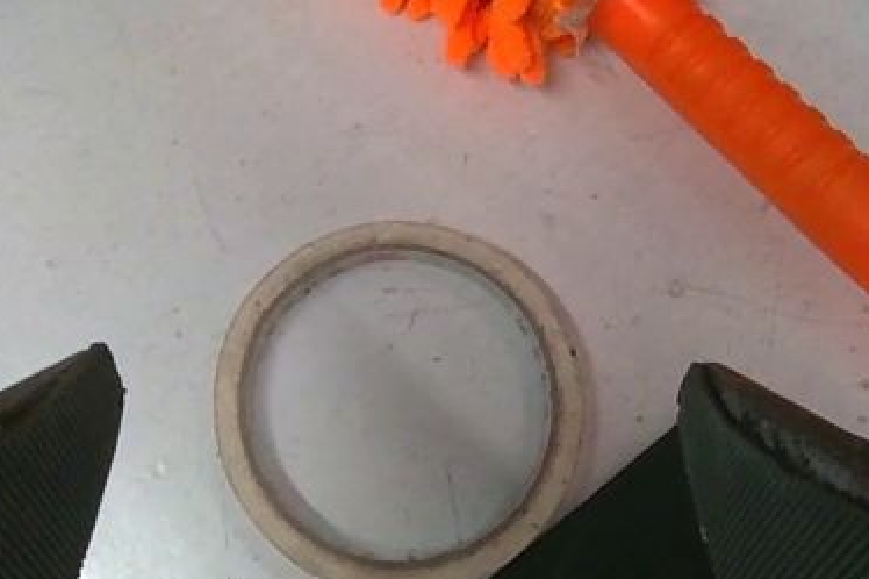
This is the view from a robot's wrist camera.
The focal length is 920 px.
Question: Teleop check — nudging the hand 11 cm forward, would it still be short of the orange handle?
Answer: No

